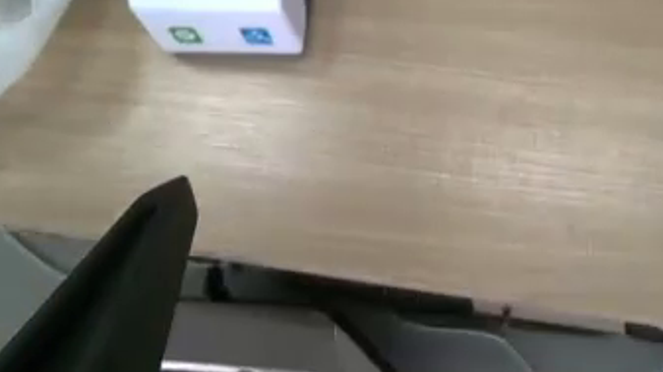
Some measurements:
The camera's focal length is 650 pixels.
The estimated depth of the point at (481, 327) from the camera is 110.1 centimeters.
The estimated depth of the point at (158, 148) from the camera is 42.3 centimeters.
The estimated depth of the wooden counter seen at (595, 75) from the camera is 38.3 centimeters.
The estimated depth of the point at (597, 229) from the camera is 36.0 centimeters.
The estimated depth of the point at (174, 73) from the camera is 43.4 centimeters.
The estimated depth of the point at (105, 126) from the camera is 43.4 centimeters.
